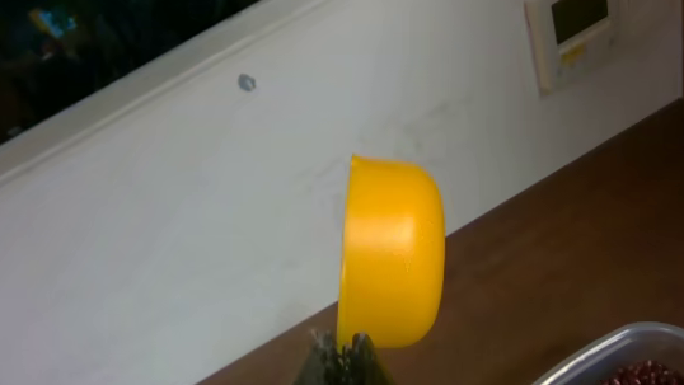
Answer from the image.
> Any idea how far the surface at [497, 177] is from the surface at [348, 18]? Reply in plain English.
Roughly 0.316 meters.
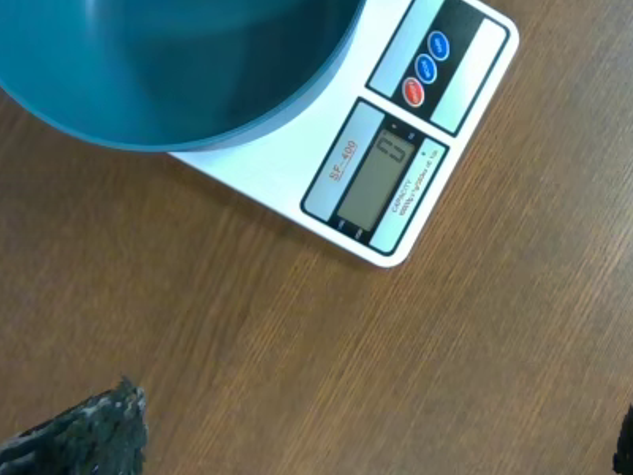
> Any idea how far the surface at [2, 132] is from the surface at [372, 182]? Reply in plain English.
Roughly 0.222 meters.
